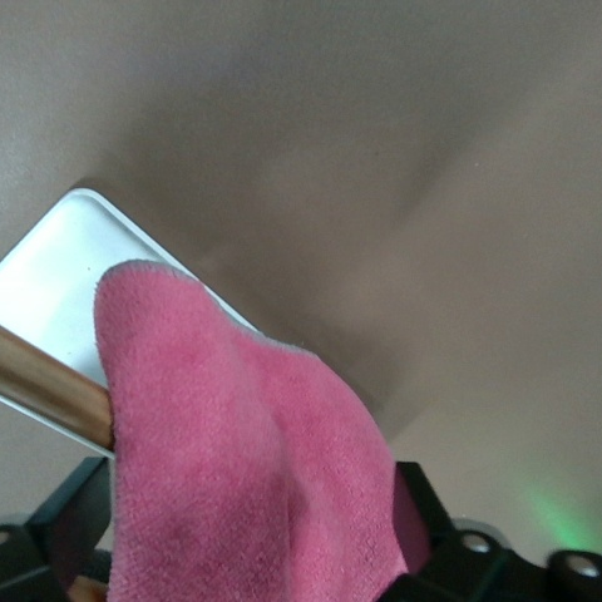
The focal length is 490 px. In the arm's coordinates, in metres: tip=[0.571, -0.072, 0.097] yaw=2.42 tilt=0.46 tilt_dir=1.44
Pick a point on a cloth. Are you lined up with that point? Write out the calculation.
Cloth: at (261, 489)
Where the gripper would land: (253, 490)
Gap right in the picture ~ 0.000 m
Gap up in the picture ~ 0.015 m
Picture right, in the arm's axes = (cos(yaw), sin(yaw)) = (cos(2.42), sin(2.42)) = (-0.751, 0.661)
Picture up, in the arm's axes = (-sin(yaw), cos(yaw)) = (-0.661, -0.751)
Move = gap right * picture right + gap up * picture up = 0.000 * (-0.751, 0.661) + 0.015 * (-0.661, -0.751) = (-0.010, -0.011) m
Target = tip + move = (0.571, -0.072) + (-0.010, -0.011) = (0.561, -0.083) m
Length of the move = sqrt((-0.010)**2 + (-0.011)**2) = 0.015 m
Lined up (within 0.02 m)? 0.015 < 0.02, so yes
